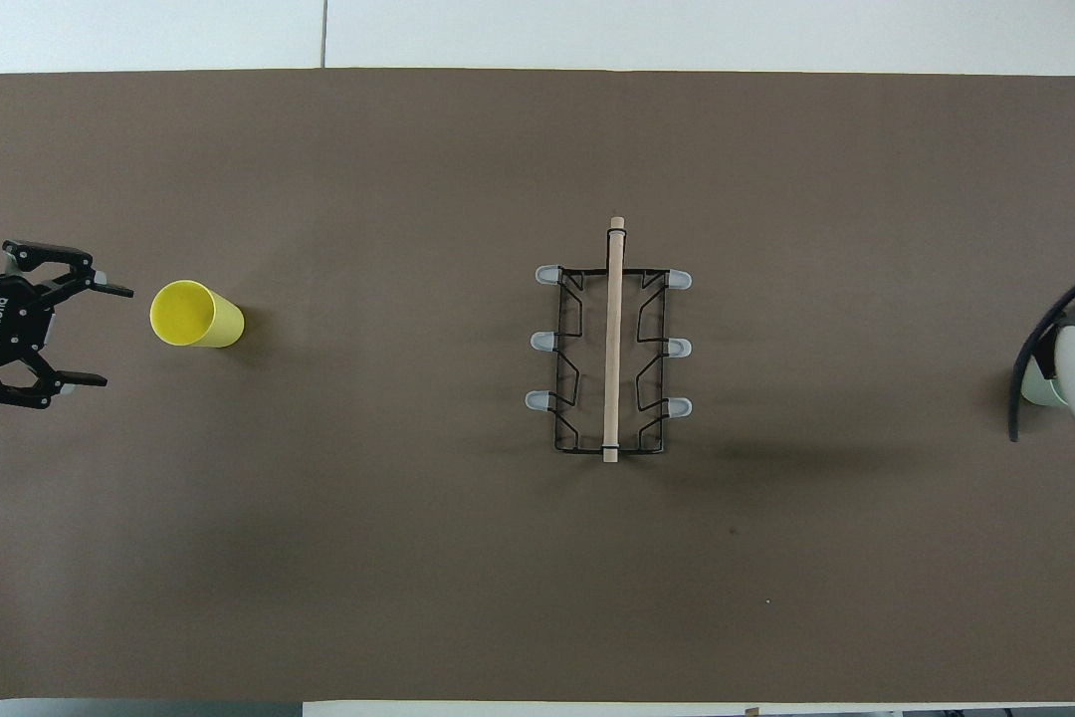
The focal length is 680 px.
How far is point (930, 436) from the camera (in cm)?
84.6
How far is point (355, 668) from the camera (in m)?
0.814
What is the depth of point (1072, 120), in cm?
88.9
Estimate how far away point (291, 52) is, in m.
0.904
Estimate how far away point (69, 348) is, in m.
0.857
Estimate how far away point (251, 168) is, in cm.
88.3
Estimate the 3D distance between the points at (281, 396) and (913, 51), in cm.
93.6
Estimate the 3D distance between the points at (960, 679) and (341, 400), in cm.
82.2
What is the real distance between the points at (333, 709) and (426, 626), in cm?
14.3
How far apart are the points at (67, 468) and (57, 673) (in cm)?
24.2
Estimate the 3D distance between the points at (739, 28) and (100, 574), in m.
1.059
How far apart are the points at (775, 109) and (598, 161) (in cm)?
24.2
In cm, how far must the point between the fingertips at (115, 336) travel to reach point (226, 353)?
17.1
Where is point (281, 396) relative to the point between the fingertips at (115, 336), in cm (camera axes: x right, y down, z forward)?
8.5, 7.0, 16.7
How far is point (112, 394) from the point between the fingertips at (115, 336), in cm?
22.1
